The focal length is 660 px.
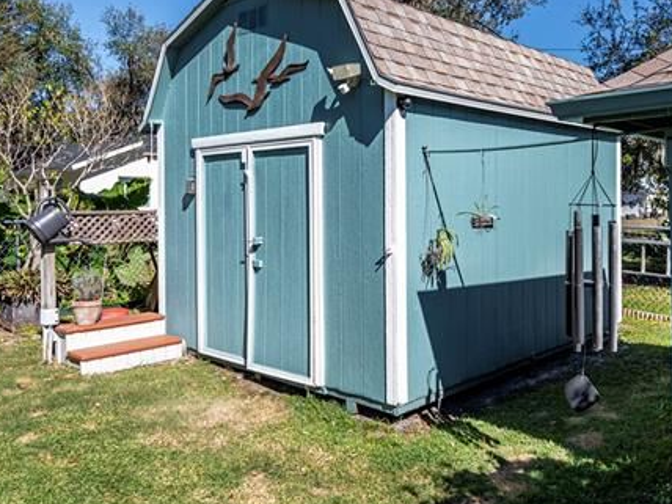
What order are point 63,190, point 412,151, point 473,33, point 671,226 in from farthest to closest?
point 63,190, point 473,33, point 412,151, point 671,226

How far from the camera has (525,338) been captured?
267 inches

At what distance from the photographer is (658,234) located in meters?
13.0

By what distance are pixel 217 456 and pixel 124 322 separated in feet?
10.3

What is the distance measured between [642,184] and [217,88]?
38.4 ft

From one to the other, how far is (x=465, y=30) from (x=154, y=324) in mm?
4797

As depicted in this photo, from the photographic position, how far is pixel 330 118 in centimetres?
569

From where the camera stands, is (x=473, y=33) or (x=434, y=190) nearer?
(x=434, y=190)

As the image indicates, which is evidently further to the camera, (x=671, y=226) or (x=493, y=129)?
(x=493, y=129)

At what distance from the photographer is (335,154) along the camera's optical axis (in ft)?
18.6

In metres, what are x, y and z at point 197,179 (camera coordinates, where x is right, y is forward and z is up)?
(-1.49, 7.23, 0.81)

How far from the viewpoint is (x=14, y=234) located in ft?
32.0

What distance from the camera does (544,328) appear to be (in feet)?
23.2

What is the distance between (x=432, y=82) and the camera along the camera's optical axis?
5.41m

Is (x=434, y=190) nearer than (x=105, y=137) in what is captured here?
Yes

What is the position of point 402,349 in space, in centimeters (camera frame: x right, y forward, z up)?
(56, 534, -77)

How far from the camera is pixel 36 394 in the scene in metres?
6.36

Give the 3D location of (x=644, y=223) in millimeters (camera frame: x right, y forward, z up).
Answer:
(9257, 18963, 886)

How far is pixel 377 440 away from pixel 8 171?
8056 millimetres

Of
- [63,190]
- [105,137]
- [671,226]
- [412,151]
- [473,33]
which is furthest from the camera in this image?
[105,137]

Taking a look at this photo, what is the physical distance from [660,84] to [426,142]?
2155mm

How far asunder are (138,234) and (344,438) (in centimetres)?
421

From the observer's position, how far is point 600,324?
472 centimetres
